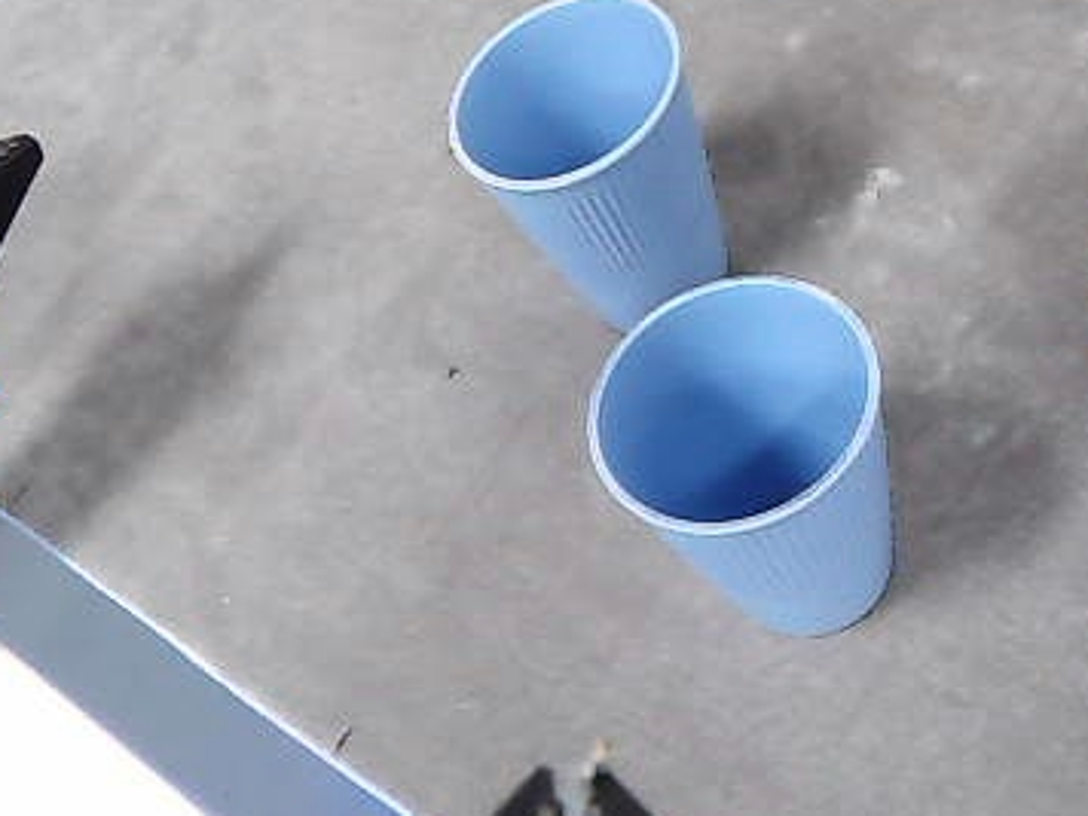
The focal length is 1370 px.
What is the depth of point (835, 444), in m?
0.45
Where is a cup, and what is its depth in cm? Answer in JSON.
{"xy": [579, 129], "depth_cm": 51.0}
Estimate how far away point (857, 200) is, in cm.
53.0
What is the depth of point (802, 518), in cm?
36.2
